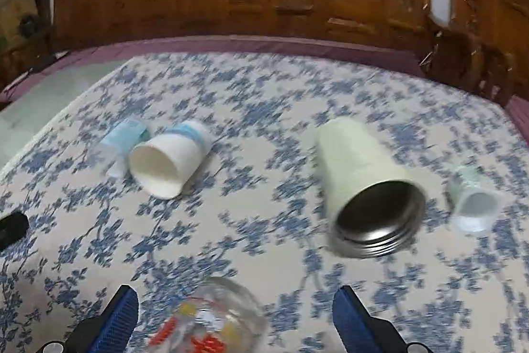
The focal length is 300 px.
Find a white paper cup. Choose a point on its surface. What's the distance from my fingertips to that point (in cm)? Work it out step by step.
Where the fingertips would meet: at (237, 294), depth ≈ 12.9 cm
White paper cup: at (161, 164), depth ≈ 30.2 cm
Ahead = object depth - fingertip depth = 30.2 - 12.9 = 17.3 cm
Right of the fingertips ≈ -8.0 cm
Down from the fingertips ≈ -8.8 cm
Total distance = √(ahead² + right² + down²) = √(17.3² + (-8.0)² + (-8.8)²) = 21.0 cm
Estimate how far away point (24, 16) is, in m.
1.15
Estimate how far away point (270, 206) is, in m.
0.31
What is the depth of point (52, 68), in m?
1.22
